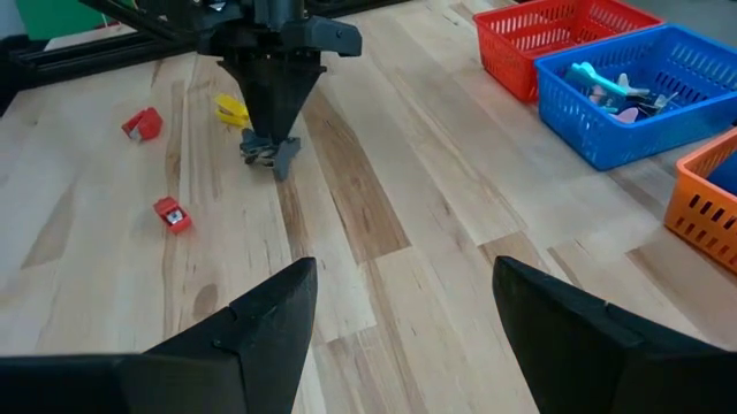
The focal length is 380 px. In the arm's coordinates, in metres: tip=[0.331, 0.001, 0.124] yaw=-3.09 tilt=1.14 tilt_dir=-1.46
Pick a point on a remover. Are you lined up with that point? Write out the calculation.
Remover: at (271, 150)
Where the gripper would land if it went straight down: (429, 413)
Gap right in the picture ≈ -0.120 m
Gap up in the picture ≈ 0.211 m
Picture right, in the arm's axes = (cos(yaw), sin(yaw)) = (cos(-3.09), sin(-3.09)) = (-0.999, -0.052)
Picture up, in the arm's axes = (-sin(yaw), cos(yaw)) = (0.052, -0.999)
Move = gap right * picture right + gap up * picture up = -0.120 * (-0.999, -0.052) + 0.211 * (0.052, -0.999) = (0.131, -0.205) m
New position = tip + move = (0.331, 0.001) + (0.131, -0.205) = (0.462, -0.204) m
Distance to move = sqrt(0.131^2 + (-0.205)^2) = 0.243 m
Lined up (within 0.02 m)? 0.243 >= 0.02, so no
